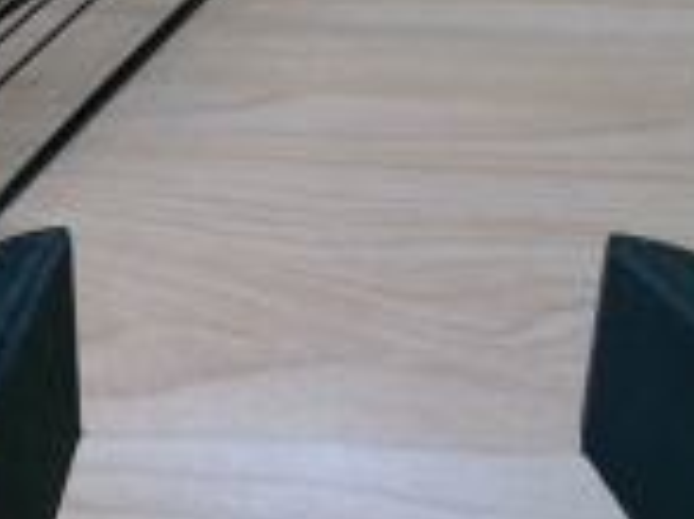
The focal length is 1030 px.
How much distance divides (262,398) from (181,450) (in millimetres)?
21

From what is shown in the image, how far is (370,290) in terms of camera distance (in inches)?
9.67

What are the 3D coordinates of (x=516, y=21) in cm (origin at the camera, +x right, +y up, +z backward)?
(5.1, 7.3, -32.1)

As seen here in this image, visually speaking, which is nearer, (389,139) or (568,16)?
(389,139)

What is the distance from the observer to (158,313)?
9.96 inches

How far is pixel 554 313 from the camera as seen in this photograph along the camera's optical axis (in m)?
0.229

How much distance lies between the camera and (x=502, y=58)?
306 mm

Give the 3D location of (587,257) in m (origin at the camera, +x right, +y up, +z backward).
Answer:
(0.054, 0.000, -0.240)

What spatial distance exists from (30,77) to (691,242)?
0.762 ft

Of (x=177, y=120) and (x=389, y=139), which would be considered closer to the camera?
(x=389, y=139)

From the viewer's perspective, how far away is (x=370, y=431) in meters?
0.215

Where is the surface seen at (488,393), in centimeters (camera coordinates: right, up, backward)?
(2.9, -2.8, -21.7)

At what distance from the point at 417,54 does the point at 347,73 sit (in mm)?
22

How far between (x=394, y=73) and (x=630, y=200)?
0.297 ft

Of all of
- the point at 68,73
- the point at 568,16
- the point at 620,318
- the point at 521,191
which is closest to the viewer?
the point at 620,318

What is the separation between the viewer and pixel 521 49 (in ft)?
1.012

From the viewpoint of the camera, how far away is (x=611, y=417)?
0.335 ft

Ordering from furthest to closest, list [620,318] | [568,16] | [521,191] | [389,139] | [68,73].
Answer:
[68,73] > [568,16] > [389,139] > [521,191] > [620,318]

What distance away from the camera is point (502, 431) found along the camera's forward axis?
209mm

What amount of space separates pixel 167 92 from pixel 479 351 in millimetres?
155

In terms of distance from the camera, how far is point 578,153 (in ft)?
0.881
